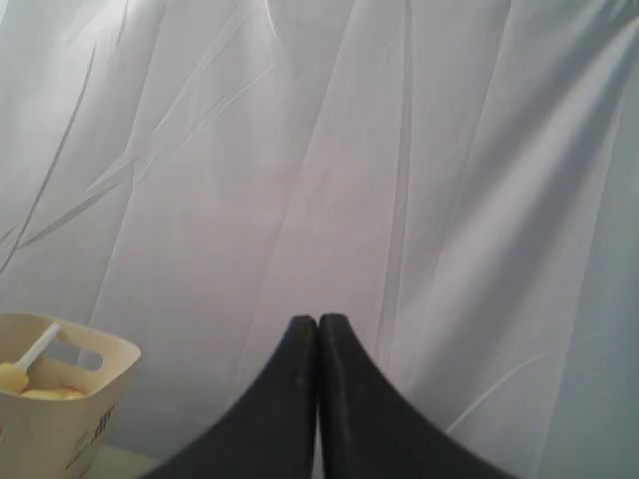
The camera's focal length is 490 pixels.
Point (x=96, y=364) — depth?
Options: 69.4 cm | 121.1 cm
69.4 cm

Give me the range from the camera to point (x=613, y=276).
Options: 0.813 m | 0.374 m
0.813 m

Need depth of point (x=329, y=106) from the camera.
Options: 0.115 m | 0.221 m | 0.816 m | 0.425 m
0.816 m

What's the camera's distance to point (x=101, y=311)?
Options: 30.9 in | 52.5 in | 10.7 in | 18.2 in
30.9 in

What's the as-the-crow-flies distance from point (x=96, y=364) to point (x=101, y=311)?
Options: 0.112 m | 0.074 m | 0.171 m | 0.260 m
0.112 m

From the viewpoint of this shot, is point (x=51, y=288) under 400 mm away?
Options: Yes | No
No

